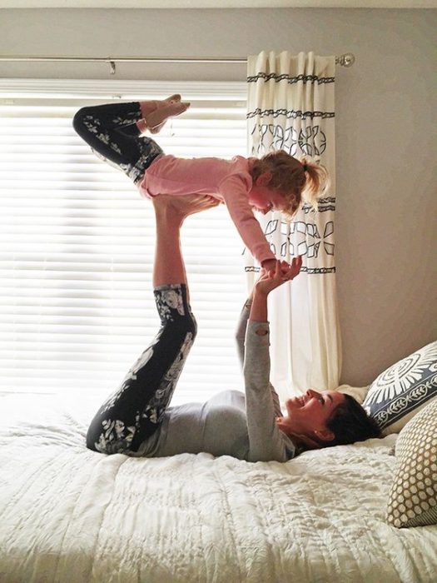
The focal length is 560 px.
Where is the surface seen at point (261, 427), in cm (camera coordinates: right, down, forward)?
(12, 39, 162)

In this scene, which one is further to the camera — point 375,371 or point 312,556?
point 375,371

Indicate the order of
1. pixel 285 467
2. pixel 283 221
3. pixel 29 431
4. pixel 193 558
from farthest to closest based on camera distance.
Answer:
pixel 283 221, pixel 29 431, pixel 285 467, pixel 193 558

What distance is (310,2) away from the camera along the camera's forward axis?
8.64ft

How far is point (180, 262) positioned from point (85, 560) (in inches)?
41.5

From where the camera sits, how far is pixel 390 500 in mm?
1293

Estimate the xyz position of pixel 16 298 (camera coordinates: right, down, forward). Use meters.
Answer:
(-1.03, 0.04, 2.86)

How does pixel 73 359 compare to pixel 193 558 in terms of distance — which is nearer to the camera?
pixel 193 558

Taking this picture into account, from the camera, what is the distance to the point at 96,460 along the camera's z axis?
1.59 m

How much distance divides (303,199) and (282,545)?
4.20 feet

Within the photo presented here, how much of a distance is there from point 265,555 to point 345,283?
174 cm

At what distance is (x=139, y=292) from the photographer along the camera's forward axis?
2818 mm

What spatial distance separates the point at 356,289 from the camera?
2707mm

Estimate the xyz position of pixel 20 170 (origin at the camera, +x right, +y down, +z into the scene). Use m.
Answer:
(-1.00, -0.61, 2.85)

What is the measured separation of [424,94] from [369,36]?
38 cm

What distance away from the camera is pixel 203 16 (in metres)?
2.71

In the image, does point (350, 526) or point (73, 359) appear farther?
point (73, 359)

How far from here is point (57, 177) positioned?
2.84m

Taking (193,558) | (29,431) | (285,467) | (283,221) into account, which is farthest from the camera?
(283,221)

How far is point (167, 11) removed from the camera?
271 cm

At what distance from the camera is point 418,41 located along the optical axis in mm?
2693

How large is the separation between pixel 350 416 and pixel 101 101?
1.93 m

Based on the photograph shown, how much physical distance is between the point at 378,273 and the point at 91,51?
1756 mm
